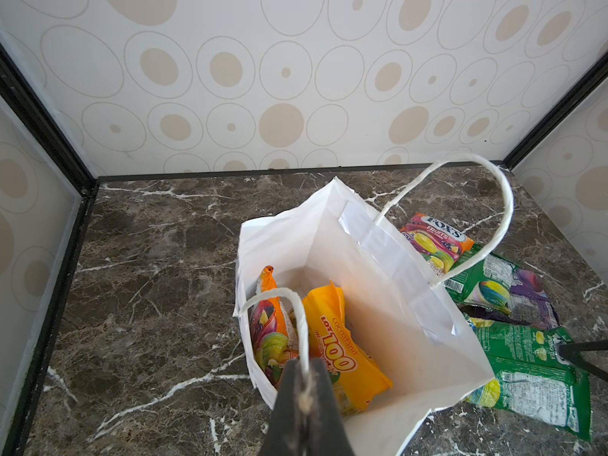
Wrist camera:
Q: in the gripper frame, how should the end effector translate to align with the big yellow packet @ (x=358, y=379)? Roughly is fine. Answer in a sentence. The move is 3 inches right and 7 inches down.
